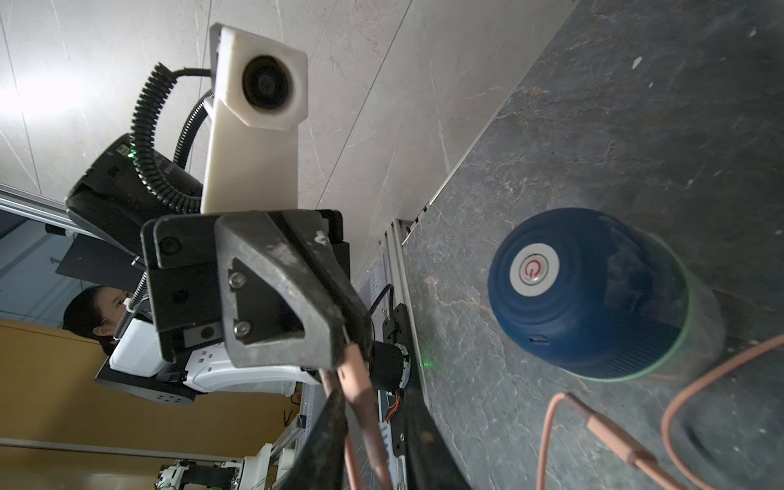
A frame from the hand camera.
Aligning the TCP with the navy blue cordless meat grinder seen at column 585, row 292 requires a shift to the right.
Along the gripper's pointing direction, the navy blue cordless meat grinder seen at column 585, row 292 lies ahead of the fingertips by 0.045 metres.
